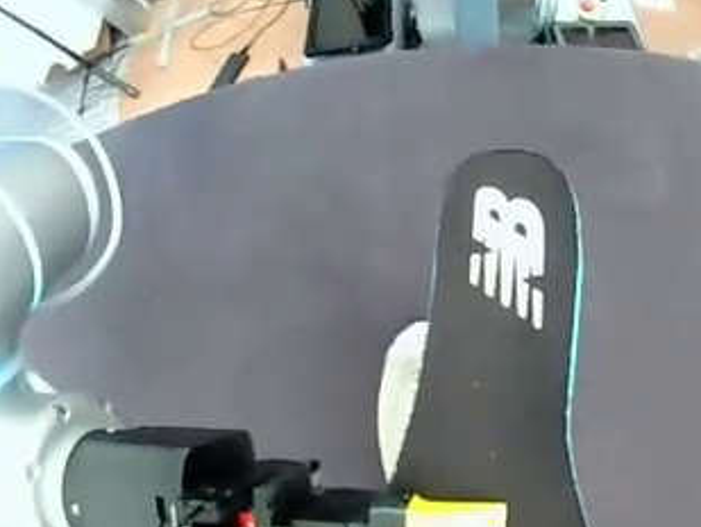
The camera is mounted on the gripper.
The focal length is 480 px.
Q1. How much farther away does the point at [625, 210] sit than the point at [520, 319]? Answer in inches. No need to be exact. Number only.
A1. 8

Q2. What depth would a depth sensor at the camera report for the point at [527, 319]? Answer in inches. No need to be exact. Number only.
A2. 7

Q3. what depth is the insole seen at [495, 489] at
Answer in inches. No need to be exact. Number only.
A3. 6

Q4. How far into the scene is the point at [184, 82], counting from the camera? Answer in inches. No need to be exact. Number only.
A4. 63

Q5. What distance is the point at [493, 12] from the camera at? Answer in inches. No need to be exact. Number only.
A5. 29

